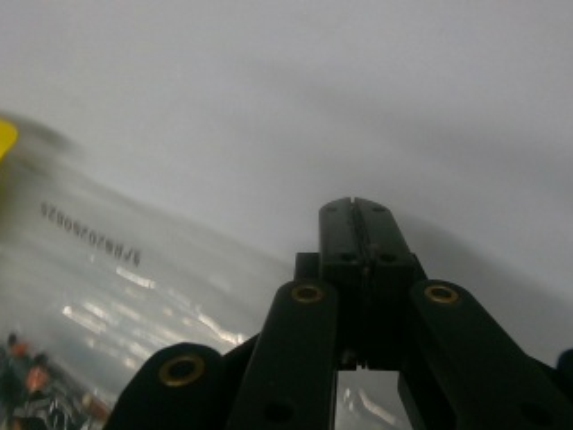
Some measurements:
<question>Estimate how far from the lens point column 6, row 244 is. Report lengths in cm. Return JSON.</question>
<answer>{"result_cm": 14.7}</answer>
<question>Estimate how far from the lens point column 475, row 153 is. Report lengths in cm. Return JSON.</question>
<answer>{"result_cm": 12.7}</answer>
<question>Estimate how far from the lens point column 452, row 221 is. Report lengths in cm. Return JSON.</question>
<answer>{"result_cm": 12.0}</answer>
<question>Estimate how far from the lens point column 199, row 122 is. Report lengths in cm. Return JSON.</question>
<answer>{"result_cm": 15.2}</answer>
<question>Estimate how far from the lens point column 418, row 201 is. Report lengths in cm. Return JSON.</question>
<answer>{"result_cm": 12.5}</answer>
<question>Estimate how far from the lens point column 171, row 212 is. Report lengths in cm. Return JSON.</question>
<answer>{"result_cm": 14.0}</answer>
